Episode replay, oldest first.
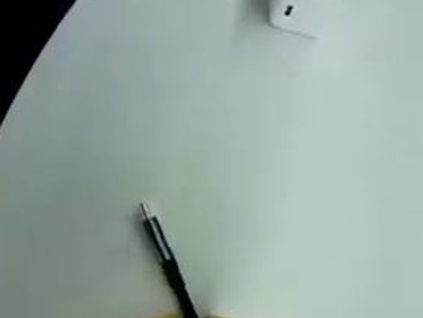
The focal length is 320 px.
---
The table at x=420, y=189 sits 15.8 cm from the camera.
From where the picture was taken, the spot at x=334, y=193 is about 14.9 cm away.
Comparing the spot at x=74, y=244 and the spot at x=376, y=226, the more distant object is the spot at x=376, y=226.
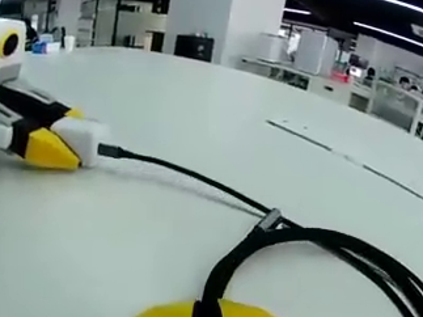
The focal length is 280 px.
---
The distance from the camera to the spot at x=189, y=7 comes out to 286.9 cm.
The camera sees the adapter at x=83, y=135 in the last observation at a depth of 22.5 cm.
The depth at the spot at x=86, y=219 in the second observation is 17.3 cm.
